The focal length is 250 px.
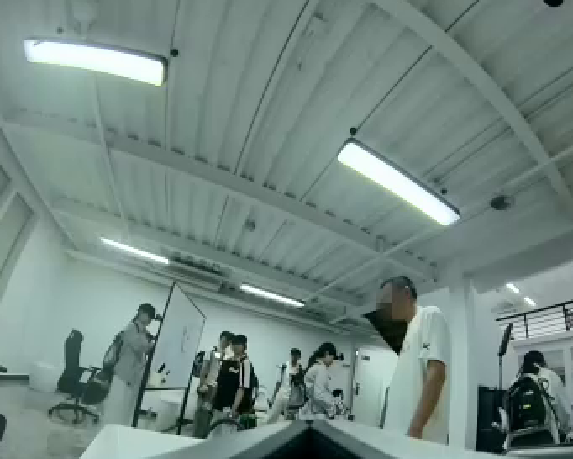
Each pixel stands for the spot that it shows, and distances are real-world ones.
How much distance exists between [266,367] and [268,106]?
4.19 meters

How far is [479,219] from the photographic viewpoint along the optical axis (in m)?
2.21

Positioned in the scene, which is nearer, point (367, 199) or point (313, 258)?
point (367, 199)

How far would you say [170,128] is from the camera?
214.9 cm

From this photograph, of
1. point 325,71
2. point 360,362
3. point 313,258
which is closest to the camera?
point 325,71

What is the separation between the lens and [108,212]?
3.43 m

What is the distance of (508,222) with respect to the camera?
6.944ft

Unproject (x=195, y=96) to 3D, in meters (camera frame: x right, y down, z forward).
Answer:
(-0.687, -1.036, 1.883)

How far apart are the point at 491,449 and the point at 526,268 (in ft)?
6.86

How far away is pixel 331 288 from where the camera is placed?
164.61 inches

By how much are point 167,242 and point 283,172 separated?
2.19 m

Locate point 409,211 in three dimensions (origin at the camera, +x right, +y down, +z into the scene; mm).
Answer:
(1228, -225, 2431)

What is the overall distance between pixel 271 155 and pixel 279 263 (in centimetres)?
198.5

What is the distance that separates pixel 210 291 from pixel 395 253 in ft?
10.70

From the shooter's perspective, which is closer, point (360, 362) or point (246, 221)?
point (246, 221)

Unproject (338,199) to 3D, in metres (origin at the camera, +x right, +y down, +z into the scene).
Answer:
(0.510, -0.309, 2.515)

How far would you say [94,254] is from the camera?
407.2 cm

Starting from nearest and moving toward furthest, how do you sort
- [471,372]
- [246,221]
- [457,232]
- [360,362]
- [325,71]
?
[325,71] < [471,372] < [457,232] < [246,221] < [360,362]

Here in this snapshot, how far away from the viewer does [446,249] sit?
273.2 cm

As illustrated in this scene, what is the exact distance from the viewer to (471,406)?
1.73m

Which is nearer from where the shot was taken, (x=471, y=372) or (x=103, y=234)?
(x=471, y=372)

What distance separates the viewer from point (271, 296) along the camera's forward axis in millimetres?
4103

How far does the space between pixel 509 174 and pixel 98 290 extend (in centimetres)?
582.2
